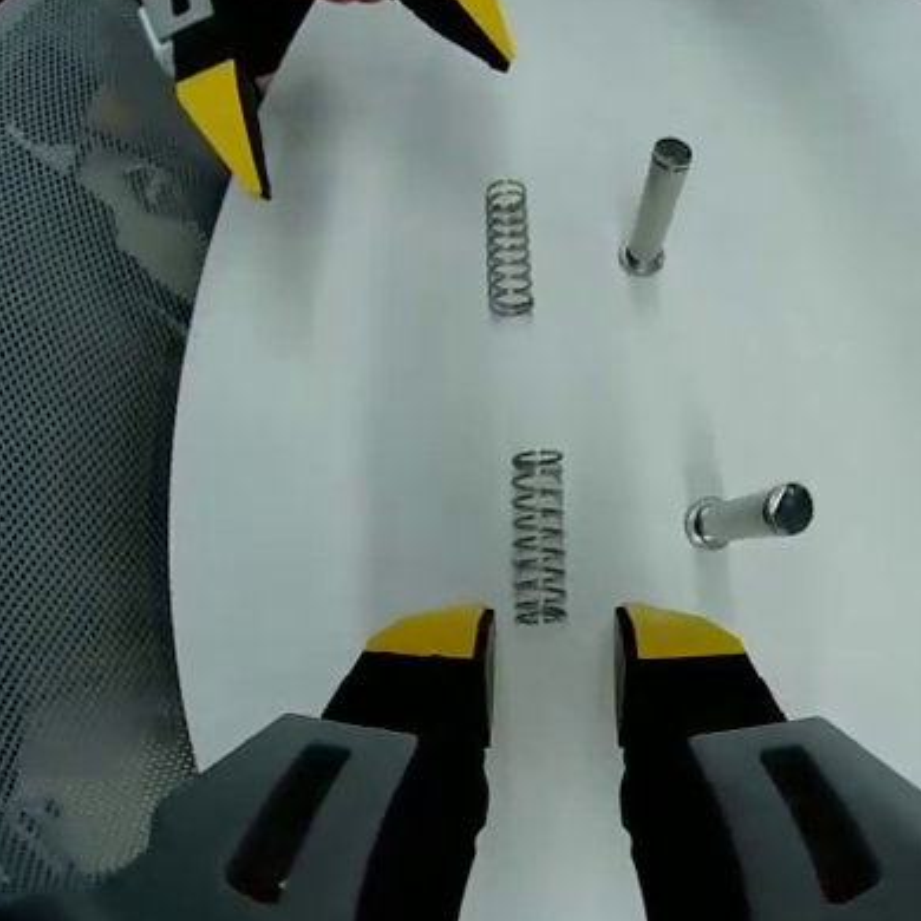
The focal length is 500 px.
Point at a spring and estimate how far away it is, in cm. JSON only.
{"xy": [541, 596], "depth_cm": 14.0}
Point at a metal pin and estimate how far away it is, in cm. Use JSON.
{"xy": [641, 258], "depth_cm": 17.1}
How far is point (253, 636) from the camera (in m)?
0.136
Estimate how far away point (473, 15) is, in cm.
12.7
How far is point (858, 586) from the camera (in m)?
0.138
